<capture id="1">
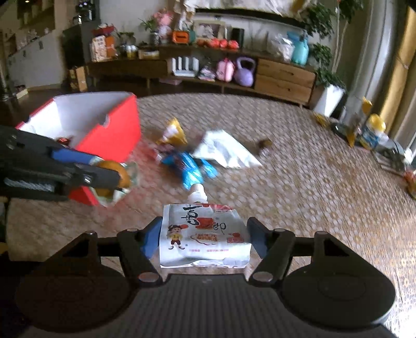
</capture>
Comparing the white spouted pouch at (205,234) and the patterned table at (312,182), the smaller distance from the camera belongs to the white spouted pouch.
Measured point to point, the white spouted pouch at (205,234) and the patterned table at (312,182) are 307mm apart.
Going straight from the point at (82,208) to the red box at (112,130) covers 145mm.
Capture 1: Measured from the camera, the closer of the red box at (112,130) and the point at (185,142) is the red box at (112,130).
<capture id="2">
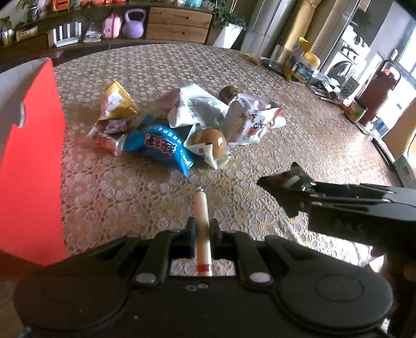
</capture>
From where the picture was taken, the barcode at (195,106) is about 234mm away.
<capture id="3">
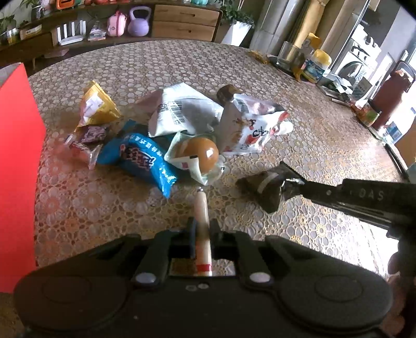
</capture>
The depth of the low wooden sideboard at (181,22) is 1115mm.
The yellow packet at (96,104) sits 190mm from the camera.
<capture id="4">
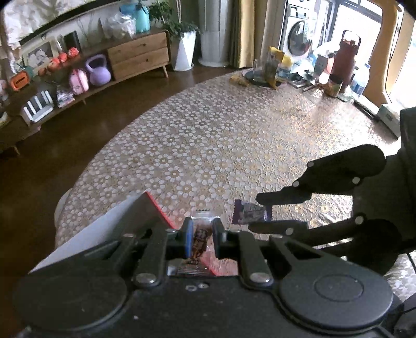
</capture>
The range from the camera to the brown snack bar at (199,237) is 139mm.
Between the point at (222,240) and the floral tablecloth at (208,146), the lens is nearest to the point at (222,240).
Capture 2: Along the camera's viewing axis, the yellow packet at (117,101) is 223mm out.
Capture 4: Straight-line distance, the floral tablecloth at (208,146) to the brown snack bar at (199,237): 337mm.
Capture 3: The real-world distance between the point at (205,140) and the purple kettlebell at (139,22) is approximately 1495mm.
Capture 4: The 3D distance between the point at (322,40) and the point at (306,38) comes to 549mm.
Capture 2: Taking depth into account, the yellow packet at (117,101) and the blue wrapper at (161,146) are 96mm apart.
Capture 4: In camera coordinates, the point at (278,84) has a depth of 631mm.
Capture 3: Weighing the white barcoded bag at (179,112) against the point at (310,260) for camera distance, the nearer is the point at (310,260).
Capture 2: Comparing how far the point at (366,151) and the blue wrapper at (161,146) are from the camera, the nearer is the blue wrapper at (161,146).
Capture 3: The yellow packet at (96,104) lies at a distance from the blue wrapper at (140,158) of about 99mm.
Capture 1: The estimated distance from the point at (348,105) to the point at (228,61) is 1170mm.
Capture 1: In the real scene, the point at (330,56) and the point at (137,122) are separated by 1744mm, point to point.
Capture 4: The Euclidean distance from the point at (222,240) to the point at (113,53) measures 1563mm.
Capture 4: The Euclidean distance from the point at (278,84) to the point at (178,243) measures 715mm.
